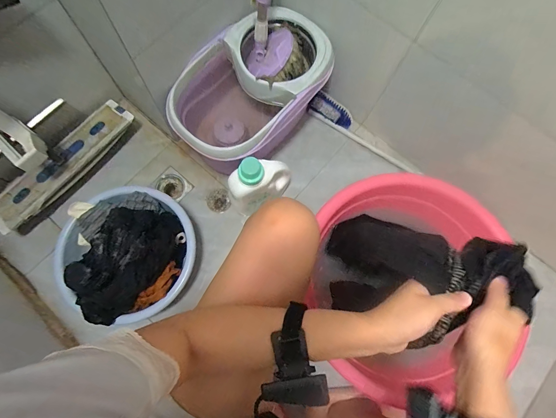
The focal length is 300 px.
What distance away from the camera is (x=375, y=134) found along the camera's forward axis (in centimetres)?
88.4

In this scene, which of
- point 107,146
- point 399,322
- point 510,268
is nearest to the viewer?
point 399,322

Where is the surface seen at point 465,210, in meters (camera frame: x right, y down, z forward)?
(0.422, 0.003, 0.686)

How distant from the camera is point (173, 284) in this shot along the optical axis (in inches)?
25.82

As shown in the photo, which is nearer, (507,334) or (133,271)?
(507,334)

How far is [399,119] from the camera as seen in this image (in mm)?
816

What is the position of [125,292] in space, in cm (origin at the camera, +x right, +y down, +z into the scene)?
(-32.4, 17.8, 61.8)

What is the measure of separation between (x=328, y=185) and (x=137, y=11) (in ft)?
1.935

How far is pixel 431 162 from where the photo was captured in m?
0.843

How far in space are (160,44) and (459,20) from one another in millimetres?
596

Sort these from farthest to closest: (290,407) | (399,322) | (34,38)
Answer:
(290,407)
(34,38)
(399,322)

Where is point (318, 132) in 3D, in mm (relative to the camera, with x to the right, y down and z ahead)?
(118, -224, 876)

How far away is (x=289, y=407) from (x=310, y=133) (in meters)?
0.703

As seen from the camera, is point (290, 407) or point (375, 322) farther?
point (290, 407)

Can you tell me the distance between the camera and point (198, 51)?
2.392ft

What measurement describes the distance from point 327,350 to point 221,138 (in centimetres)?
59.5

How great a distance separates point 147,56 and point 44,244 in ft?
1.960

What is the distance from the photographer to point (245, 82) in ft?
2.315

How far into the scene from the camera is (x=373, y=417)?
65.7 cm

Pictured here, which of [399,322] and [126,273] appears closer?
[399,322]

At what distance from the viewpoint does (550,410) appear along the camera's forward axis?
700mm

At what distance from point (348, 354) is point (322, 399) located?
5.5 centimetres

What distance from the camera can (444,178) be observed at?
84.0 cm
